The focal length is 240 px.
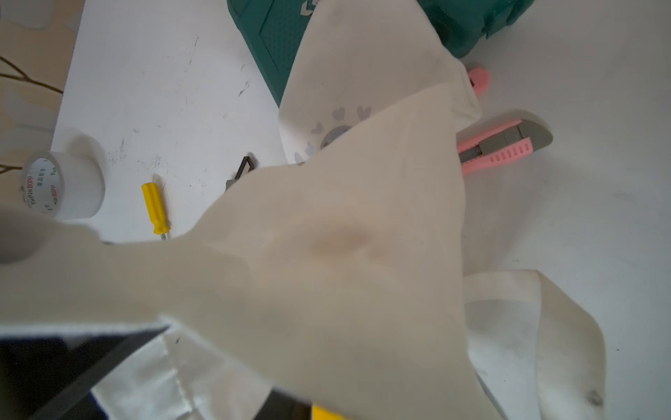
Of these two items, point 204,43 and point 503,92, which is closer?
point 503,92

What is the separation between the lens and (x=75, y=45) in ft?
1.169

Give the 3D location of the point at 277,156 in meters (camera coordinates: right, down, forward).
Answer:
(-0.077, -0.056, 0.289)

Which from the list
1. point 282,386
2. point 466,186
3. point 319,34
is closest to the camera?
point 282,386

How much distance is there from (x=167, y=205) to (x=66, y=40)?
0.303 meters

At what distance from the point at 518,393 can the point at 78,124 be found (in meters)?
0.667

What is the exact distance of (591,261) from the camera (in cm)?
22.0

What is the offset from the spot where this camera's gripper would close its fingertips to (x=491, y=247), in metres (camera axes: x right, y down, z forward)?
(0.153, -0.012, 0.143)

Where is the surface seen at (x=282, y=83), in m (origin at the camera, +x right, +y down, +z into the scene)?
(-0.056, -0.112, 0.229)

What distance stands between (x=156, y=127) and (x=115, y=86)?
9.6 cm

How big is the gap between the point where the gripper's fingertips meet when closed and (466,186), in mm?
208

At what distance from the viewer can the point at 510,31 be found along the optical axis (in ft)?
0.750

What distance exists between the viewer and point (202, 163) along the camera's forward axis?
315 mm

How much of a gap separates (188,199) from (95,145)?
18.6 centimetres

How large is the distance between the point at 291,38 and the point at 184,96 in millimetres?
190

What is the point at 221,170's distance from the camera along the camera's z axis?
308 mm

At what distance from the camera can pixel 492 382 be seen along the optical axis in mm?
242

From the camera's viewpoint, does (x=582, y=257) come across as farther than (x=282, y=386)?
Yes

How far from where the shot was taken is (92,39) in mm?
350

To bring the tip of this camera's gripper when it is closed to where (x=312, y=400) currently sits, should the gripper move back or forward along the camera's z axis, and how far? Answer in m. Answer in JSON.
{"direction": "back", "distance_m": 0.032}

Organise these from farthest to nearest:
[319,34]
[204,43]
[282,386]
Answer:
[204,43] → [319,34] → [282,386]

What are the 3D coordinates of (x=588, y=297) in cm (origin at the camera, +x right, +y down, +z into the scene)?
(23.4, 8.0, 22.1)

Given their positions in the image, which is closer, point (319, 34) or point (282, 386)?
point (282, 386)

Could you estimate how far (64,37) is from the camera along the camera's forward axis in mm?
366

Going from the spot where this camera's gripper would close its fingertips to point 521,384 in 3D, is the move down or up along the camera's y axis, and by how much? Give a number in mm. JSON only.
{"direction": "down", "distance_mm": 117}

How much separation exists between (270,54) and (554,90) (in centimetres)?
27.3

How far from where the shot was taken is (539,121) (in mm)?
226
